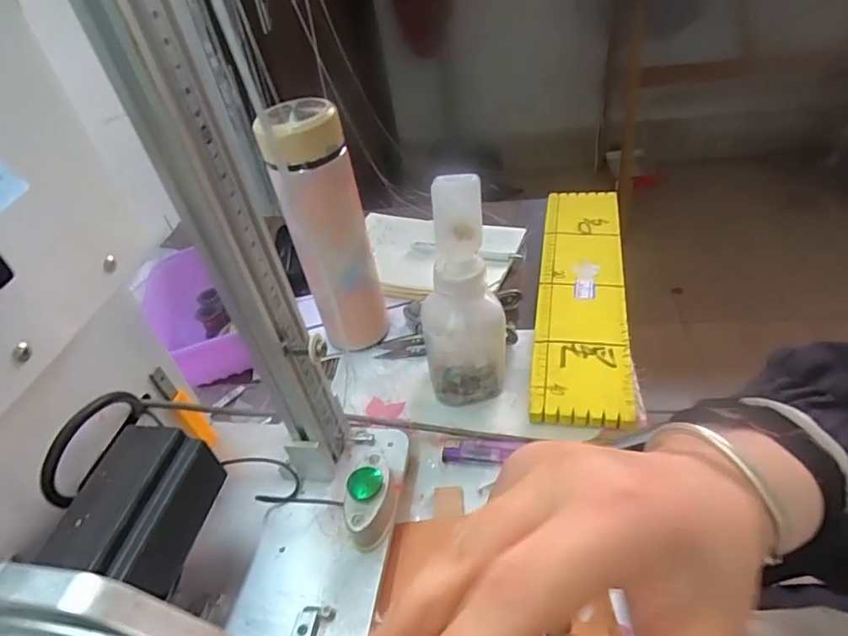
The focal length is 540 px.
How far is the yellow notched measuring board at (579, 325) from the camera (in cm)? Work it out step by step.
Edges: (586, 192), (585, 426)
Actual span: about 23.3 cm
Span in pixels = sqrt((586 - 585)^2 + (426 - 192)^2) = 234 px
Depth = focal length * actual span / span in pixels = 540 * 23.3 / 234 = 53.8 cm
